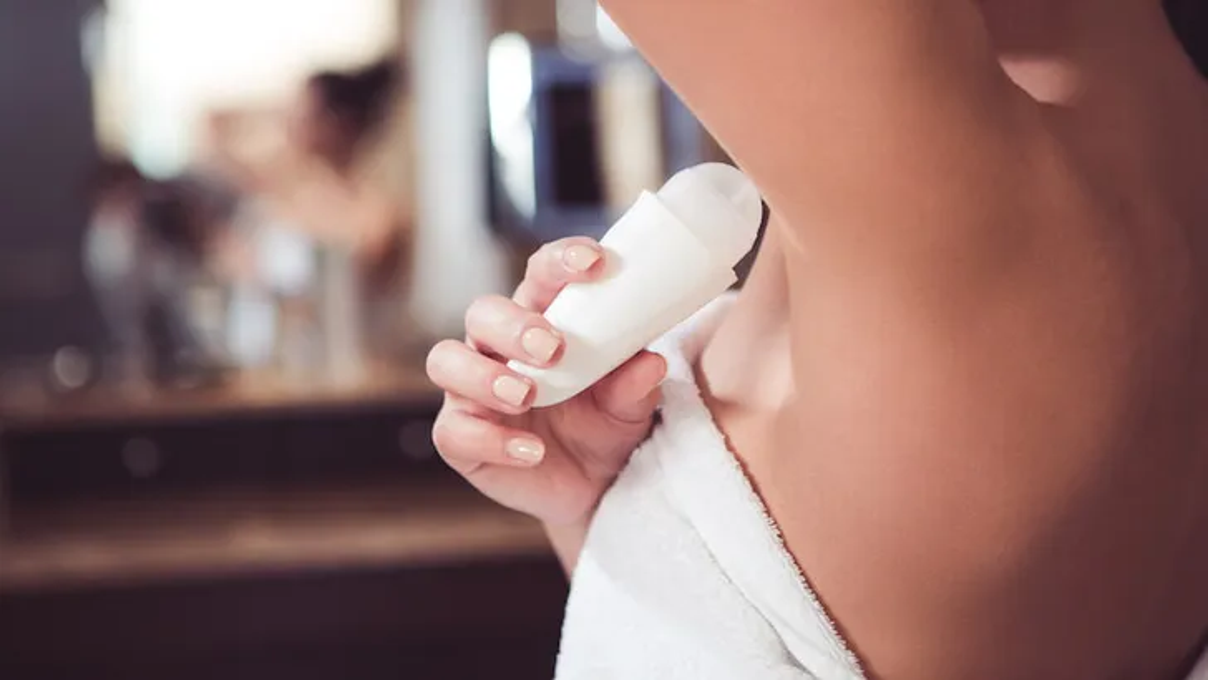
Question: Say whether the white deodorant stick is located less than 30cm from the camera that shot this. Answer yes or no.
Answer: no

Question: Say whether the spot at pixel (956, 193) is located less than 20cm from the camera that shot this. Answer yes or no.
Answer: no

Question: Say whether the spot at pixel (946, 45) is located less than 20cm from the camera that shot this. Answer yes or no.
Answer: no

